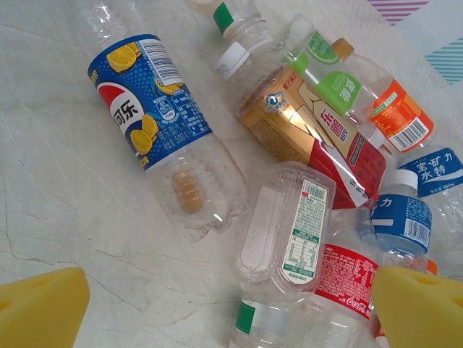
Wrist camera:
If a pan meant to centre the blue-labelled bottle at (152, 109) went the wrong way, which edge of the view would the blue-labelled bottle at (152, 109) drift toward, right or left?
1. right
2. left
2
The blue-labelled bottle at (152, 109) would vanish from the frame earliest under a pan in which direction, left or right?
1. right
2. left
1
